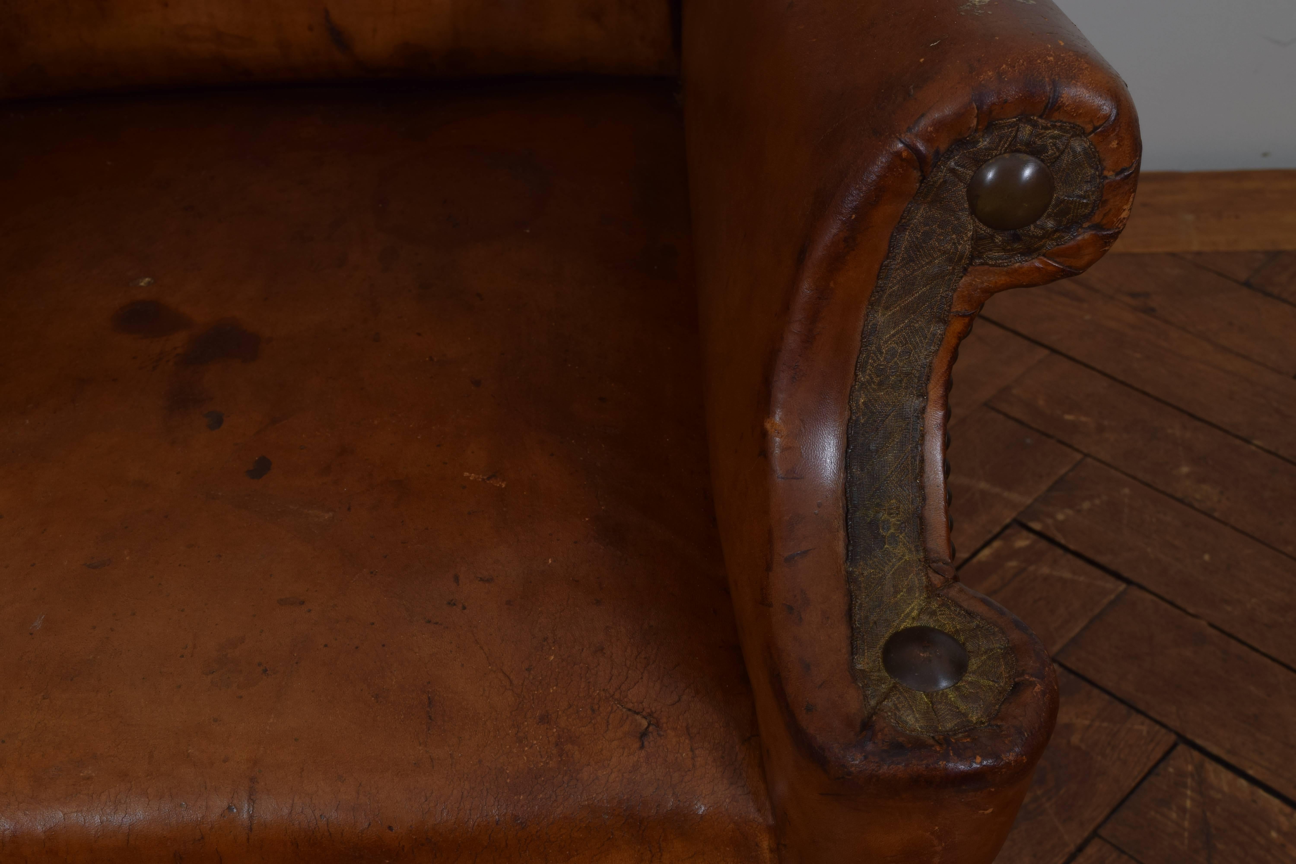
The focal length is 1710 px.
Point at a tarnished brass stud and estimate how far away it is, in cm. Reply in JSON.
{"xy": [1011, 191], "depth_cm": 74.5}
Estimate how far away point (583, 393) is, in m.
0.966
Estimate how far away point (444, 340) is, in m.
0.994
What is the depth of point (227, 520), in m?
0.896
